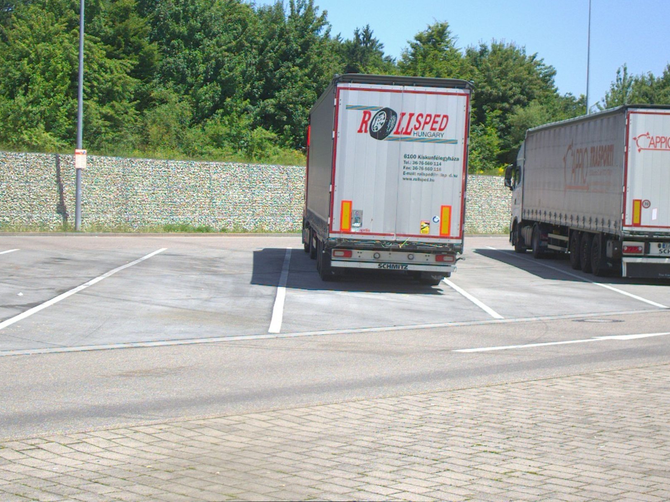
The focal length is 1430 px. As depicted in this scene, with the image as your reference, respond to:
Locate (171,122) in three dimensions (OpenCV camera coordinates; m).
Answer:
(-6.20, -4.84, 54.37)

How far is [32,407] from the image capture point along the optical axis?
35.9ft

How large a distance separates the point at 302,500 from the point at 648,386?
5.84 metres

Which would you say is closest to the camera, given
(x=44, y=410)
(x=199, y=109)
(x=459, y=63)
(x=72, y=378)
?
(x=44, y=410)

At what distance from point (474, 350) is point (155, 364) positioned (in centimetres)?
398

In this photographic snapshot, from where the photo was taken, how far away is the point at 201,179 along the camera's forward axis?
52.4 m

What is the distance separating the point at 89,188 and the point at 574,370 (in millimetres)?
36159

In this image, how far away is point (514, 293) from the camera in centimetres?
2768

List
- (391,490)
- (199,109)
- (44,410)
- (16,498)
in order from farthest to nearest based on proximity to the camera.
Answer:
(199,109) > (44,410) > (391,490) > (16,498)

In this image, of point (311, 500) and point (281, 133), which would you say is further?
point (281, 133)

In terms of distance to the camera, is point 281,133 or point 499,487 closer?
point 499,487

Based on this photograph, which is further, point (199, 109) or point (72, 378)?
point (199, 109)

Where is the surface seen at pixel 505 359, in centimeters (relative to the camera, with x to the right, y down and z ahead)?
(183, 116, 1540)

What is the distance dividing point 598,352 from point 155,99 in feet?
134

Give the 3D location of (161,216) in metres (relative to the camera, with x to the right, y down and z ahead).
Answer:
(-6.14, -1.21, 50.76)

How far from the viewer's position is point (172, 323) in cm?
1949

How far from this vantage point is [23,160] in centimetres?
4703

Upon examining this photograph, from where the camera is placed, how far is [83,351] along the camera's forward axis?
16.3 meters

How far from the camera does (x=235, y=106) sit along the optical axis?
57.4m

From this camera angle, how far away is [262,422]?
9395 millimetres

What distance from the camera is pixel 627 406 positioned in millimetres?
10861

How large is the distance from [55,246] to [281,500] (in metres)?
31.9

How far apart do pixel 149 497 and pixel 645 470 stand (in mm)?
2990
